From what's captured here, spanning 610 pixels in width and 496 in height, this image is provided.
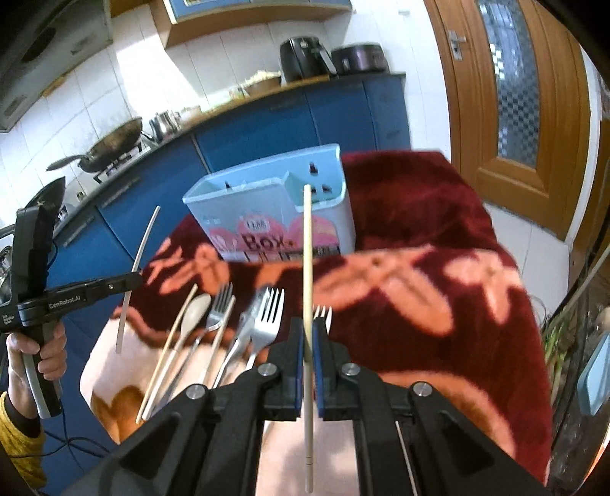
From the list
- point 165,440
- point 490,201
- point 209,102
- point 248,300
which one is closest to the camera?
point 165,440

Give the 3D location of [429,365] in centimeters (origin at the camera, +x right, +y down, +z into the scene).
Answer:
(9.0, 7.3, 14.2)

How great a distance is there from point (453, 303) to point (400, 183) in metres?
0.225

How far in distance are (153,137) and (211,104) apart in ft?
1.160

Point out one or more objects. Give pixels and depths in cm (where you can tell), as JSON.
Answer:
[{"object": "yellow sleeve", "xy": [24, 449]}, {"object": "wok", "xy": [111, 147]}, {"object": "utensil box", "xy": [275, 218], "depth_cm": 23.4}, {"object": "air fryer", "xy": [301, 57]}, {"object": "spoon", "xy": [196, 309], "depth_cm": 24.4}, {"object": "wooden chopstick", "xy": [307, 260]}]

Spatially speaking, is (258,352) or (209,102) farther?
(209,102)

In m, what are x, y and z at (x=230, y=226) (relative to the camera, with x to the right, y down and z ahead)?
(-0.086, -0.044, 0.257)

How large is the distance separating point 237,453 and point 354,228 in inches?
11.18

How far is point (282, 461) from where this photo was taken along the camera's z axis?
0.119m

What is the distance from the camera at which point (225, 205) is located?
0.235 metres

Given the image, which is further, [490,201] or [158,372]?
[490,201]

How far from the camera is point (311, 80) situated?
0.698m

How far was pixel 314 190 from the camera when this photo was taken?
0.883 feet

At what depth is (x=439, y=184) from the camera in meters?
0.293

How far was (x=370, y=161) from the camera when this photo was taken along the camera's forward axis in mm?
420

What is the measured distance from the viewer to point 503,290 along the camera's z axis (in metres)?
0.157

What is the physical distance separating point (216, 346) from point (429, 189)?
334mm

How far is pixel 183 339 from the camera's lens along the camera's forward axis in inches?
8.71
